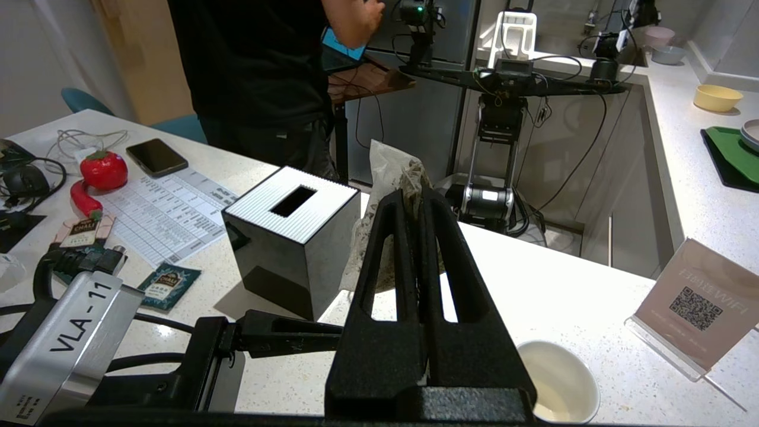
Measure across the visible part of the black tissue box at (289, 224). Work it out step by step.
Real size ≈ 19.7 cm
Endpoints: (265, 299), (306, 172)
Size in the image = √((306 - 265)² + (299 - 172)²) = 133 px
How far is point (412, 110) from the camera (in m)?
1.717
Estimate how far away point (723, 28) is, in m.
1.281
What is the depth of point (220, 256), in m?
0.641
